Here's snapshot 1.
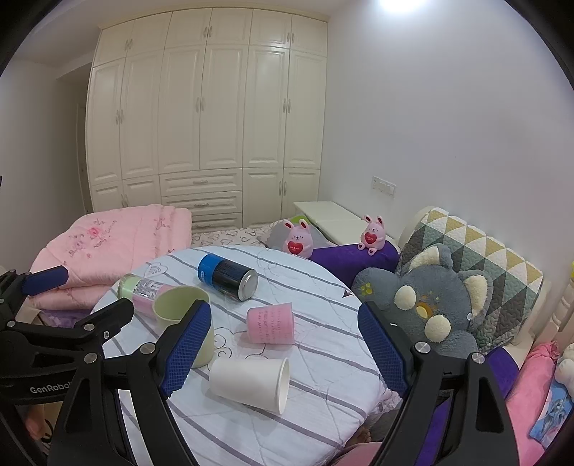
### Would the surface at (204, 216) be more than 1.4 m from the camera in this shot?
Yes.

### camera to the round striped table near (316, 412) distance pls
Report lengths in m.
Roughly 0.22 m.

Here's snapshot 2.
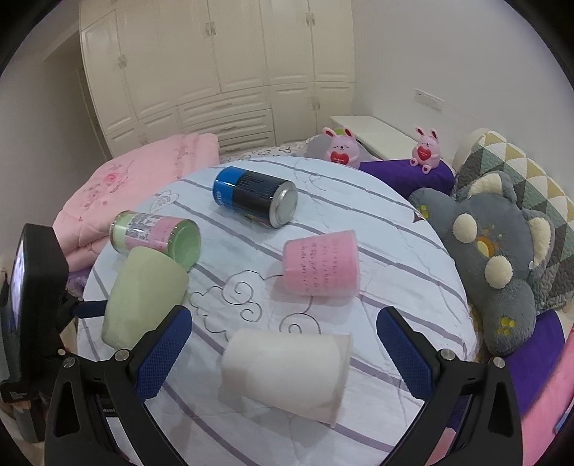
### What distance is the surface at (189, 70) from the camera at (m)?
Roughly 1.22 m.

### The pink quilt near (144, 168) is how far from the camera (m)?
About 0.93 m.

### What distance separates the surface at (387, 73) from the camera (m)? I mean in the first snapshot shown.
I'd estimate 1.01 m.

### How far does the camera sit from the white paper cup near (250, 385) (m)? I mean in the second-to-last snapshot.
Depth: 0.20 m.

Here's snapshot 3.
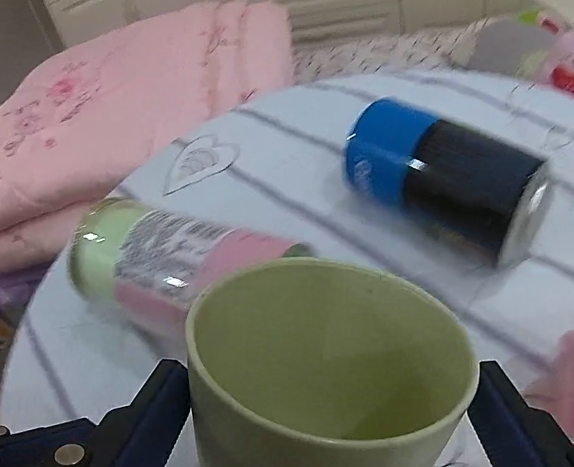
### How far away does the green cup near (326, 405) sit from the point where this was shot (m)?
The green cup near (326, 405) sits about 0.14 m away.

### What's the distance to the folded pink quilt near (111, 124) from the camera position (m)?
0.82 m from the camera.

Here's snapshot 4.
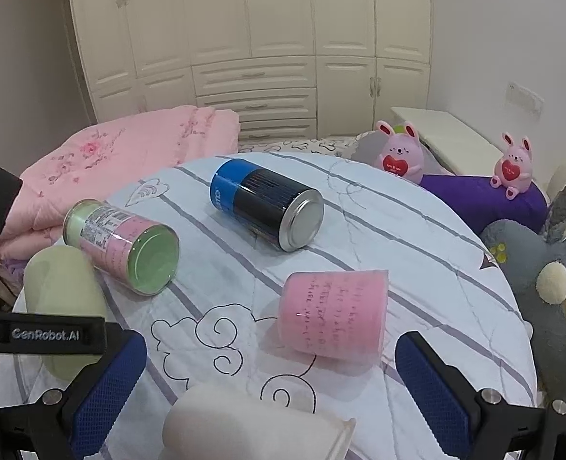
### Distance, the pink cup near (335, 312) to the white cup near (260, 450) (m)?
Around 0.09 m, point to point.

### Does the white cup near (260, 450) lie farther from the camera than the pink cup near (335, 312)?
No.

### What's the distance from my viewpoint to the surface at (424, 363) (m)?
About 0.08 m.

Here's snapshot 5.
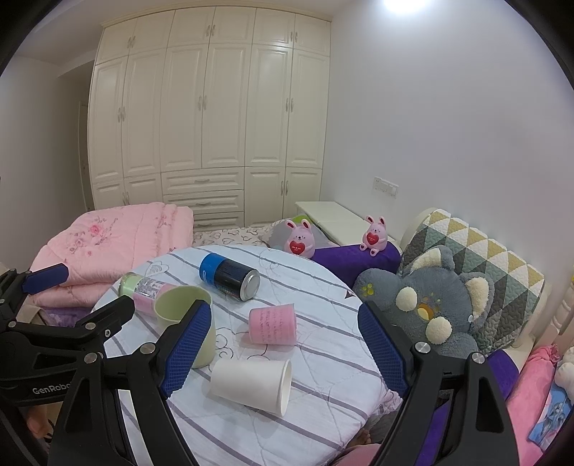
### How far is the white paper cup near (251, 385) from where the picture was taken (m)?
About 0.20 m.

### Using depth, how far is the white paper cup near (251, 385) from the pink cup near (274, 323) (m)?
Around 0.11 m.

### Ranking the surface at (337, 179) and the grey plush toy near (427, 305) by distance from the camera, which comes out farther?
Looks like the surface at (337, 179).

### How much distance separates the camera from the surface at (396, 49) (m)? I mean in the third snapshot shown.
Estimated at 1.33 m.

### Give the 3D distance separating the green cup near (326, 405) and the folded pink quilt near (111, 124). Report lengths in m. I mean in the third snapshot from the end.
The distance is about 0.83 m.

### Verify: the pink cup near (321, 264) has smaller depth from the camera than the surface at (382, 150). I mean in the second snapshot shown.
Yes.

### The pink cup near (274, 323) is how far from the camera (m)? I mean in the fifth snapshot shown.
Roughly 0.30 m from the viewpoint.

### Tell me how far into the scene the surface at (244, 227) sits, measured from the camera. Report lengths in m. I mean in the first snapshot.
The surface at (244, 227) sits about 2.19 m away.

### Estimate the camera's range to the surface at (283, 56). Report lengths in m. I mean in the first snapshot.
Its depth is about 1.51 m.

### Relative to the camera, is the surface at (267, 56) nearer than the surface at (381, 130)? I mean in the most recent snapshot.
No.

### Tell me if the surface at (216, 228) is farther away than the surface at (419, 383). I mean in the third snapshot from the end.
Yes.

